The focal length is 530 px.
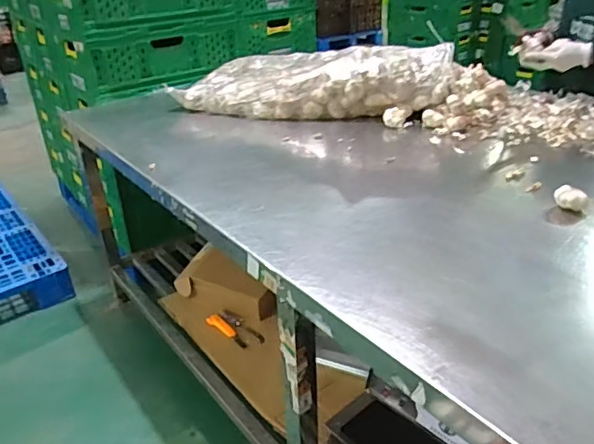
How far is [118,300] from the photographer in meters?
2.07

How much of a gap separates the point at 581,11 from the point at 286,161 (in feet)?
3.39

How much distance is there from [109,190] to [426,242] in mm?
1385

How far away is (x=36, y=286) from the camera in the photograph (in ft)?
6.65

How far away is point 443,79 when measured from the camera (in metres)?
1.46

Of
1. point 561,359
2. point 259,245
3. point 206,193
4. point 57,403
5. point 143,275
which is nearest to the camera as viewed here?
point 561,359

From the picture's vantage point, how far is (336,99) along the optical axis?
1540 mm

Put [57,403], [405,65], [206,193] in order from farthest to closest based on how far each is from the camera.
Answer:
[57,403] → [405,65] → [206,193]

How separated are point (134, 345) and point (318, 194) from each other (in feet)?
3.48

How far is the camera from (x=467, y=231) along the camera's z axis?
99.8 centimetres

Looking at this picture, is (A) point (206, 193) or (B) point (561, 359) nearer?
(B) point (561, 359)

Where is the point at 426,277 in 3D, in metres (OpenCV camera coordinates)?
(0.211, 0.090, 0.858)

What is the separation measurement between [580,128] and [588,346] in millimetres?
908

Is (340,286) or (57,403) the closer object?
(340,286)

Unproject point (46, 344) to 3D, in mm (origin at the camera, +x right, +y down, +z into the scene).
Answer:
(-891, 436, 1869)

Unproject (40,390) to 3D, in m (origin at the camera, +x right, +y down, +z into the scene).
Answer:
(-0.828, 0.546, 1.699)

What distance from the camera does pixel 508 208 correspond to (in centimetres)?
105.5

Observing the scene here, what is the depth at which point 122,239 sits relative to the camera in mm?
2014

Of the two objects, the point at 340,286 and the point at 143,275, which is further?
the point at 143,275

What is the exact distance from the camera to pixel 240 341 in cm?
159.3

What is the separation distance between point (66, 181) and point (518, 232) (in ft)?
7.32

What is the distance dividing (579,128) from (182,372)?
4.535 ft

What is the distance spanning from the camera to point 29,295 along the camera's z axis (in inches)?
83.43
